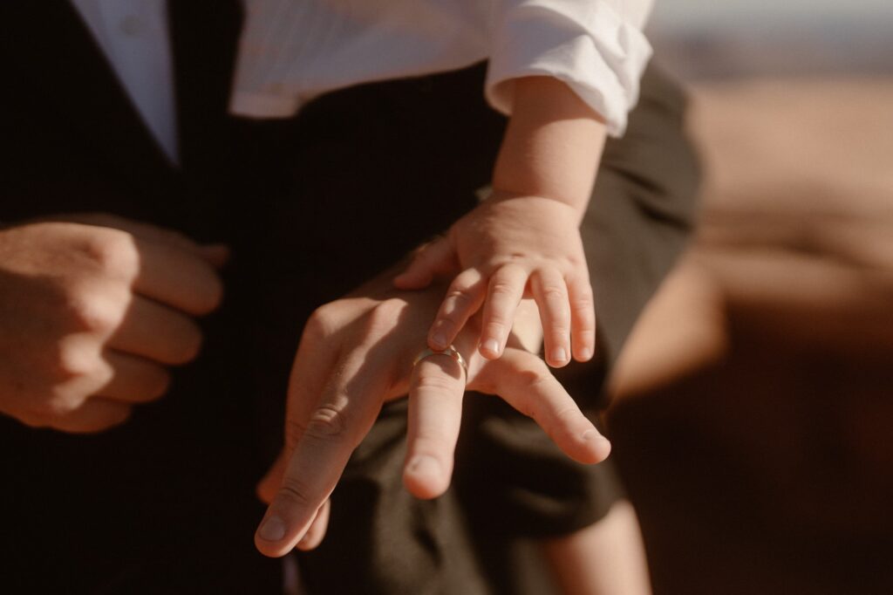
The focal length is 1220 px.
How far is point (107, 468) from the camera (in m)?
0.617
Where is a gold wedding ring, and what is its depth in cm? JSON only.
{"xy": [444, 352], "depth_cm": 49.1}
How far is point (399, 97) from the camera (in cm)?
60.3
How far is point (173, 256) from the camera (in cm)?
57.9
